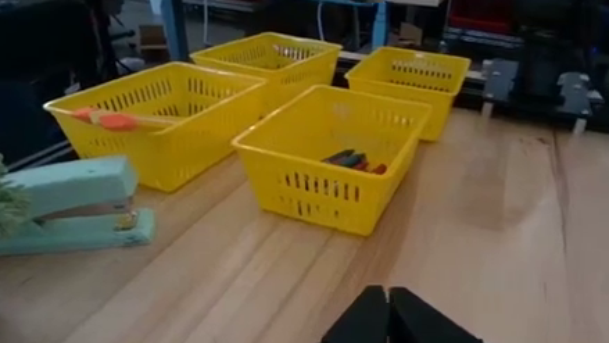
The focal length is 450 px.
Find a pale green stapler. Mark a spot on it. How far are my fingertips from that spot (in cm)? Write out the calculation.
Where the fingertips would meet: pixel (394, 313), depth ≈ 11.0 cm
Pale green stapler: pixel (86, 218), depth ≈ 28.4 cm
Ahead = object depth - fingertip depth = 28.4 - 11.0 = 17.4 cm
Right of the fingertips ≈ -17.9 cm
Down from the fingertips ≈ -2.9 cm
Distance = sqrt(ahead^2 + right^2 + down^2) = sqrt(17.4^2 + (-17.9)^2 + (-2.9)^2) = 25.1 cm
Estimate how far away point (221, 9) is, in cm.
343.8
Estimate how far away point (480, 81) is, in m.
0.59
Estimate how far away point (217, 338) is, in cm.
23.8
